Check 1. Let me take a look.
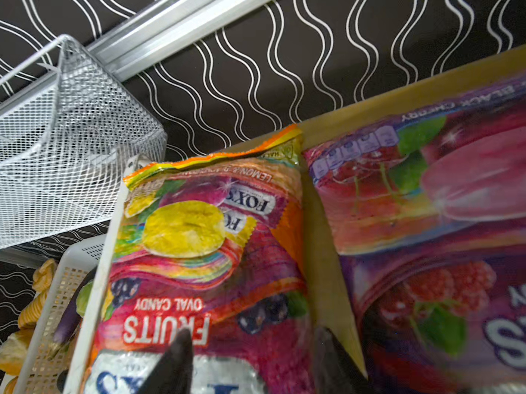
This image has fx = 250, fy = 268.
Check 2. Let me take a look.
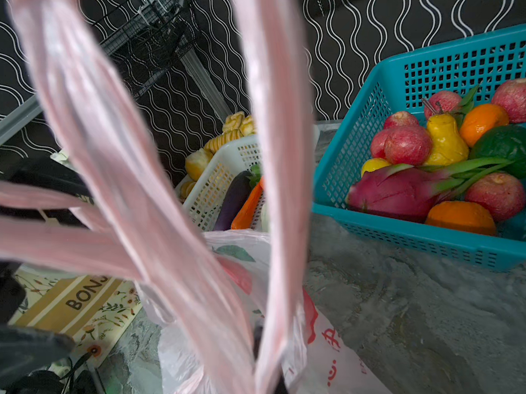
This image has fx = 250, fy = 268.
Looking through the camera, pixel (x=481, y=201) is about 0.312 meters away.
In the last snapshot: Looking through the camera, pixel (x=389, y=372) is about 0.286 meters away.
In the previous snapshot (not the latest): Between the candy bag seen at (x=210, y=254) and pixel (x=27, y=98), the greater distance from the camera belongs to pixel (x=27, y=98).
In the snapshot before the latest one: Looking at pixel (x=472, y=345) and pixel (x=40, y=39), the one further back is pixel (x=40, y=39).
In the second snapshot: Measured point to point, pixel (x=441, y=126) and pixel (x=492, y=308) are 0.224 meters apart.
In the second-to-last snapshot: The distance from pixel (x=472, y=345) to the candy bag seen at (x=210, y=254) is 0.099 meters.
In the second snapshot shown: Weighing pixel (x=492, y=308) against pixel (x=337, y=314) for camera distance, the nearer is pixel (x=492, y=308).
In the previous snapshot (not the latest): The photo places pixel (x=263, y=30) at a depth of 0.256 meters.
